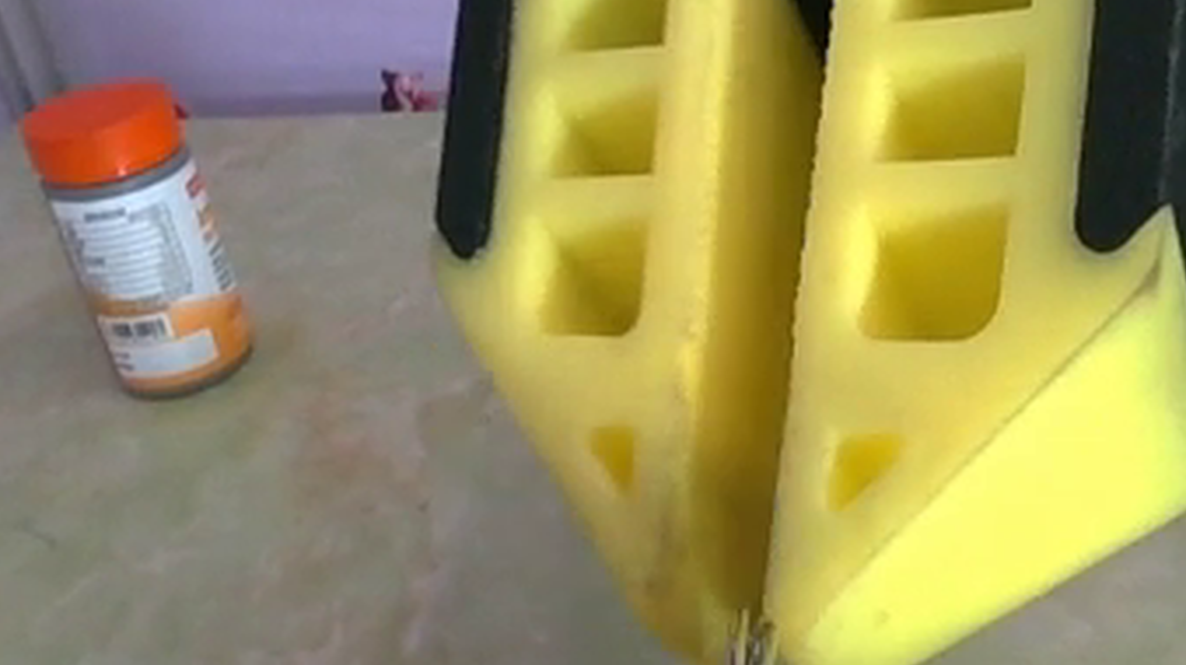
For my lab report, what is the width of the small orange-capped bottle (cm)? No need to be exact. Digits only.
5
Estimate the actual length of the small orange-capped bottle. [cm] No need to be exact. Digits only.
12
